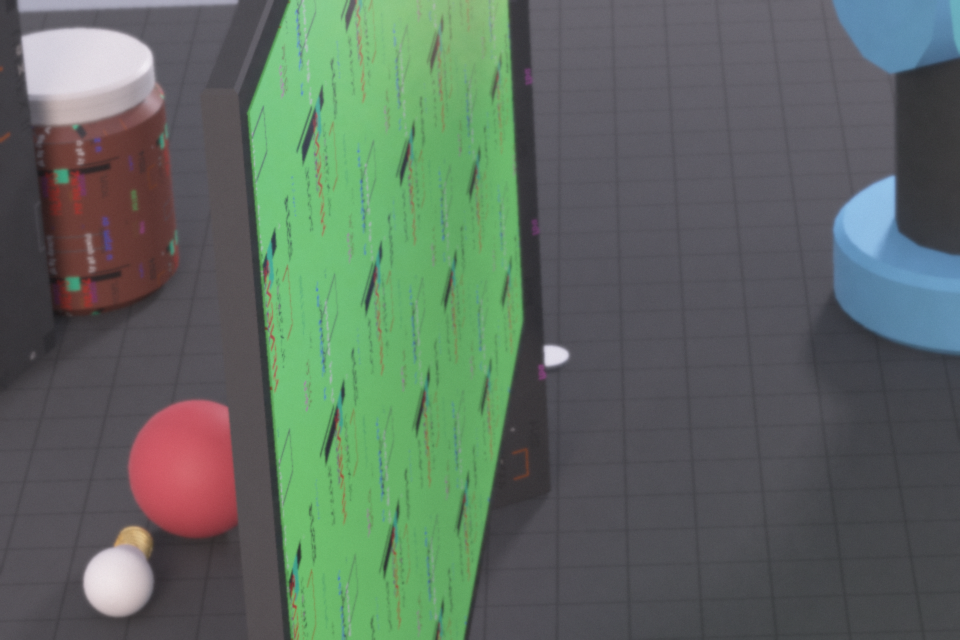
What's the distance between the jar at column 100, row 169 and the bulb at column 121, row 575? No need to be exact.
0.3 meters
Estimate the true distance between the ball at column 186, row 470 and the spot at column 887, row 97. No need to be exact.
0.5 meters
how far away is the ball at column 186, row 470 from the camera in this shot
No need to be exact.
1.4 meters
